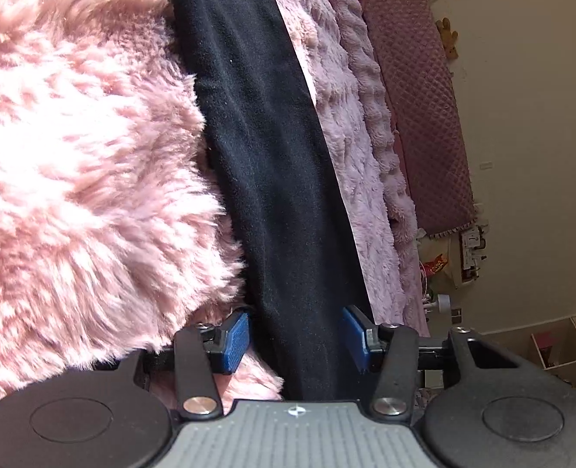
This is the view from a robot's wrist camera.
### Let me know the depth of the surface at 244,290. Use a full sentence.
The estimated depth of the surface at 244,290 from the camera is 0.150 m.

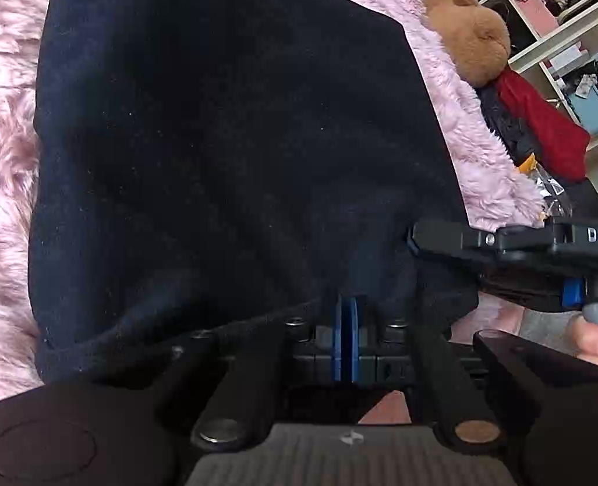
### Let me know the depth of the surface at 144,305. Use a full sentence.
The estimated depth of the surface at 144,305 from the camera is 0.116 m.

